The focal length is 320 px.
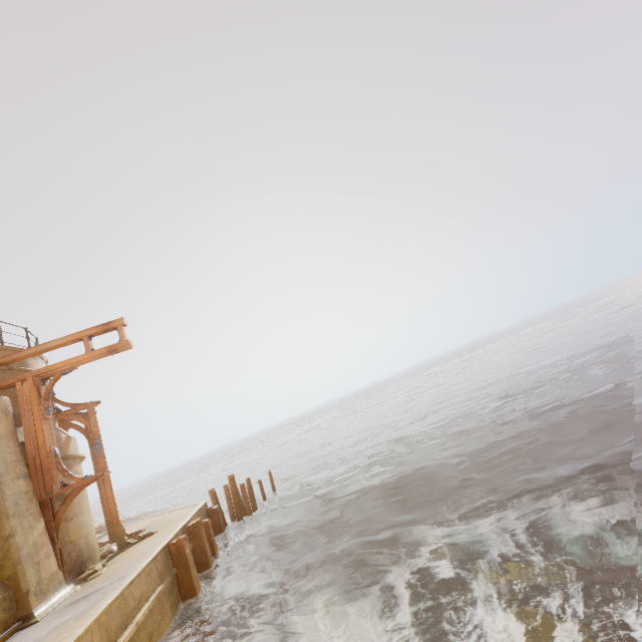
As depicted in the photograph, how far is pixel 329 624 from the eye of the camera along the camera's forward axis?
19.9 ft

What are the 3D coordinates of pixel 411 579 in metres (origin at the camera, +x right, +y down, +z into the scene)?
(2.02, 5.76, 7.16)

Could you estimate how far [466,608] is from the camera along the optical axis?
16.9 ft

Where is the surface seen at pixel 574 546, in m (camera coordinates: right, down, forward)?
(4.69, 4.17, 5.94)

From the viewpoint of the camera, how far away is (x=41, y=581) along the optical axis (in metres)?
7.30

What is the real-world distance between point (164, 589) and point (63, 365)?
6.63 m

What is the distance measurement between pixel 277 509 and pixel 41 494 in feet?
34.8

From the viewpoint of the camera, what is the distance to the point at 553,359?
93.1 ft

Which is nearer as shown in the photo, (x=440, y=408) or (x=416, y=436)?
(x=416, y=436)

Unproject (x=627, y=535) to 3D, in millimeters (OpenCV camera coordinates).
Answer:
(5381, 3761, 5637)

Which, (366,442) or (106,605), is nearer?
(106,605)

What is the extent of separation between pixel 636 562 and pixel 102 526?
43.2 m

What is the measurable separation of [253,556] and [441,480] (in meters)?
7.73

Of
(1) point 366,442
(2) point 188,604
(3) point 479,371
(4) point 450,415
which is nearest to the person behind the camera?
(2) point 188,604

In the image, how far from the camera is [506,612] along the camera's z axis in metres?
4.70

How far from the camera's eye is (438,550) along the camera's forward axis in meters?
7.80

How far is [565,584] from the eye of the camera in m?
4.82

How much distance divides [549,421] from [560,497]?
6.59 metres

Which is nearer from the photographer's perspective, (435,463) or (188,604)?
(188,604)

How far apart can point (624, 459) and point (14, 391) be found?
56.1 ft

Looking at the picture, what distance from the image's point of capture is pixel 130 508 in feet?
200

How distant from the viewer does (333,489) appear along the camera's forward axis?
16.8 m

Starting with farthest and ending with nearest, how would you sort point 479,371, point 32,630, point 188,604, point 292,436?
point 292,436 → point 479,371 → point 188,604 → point 32,630
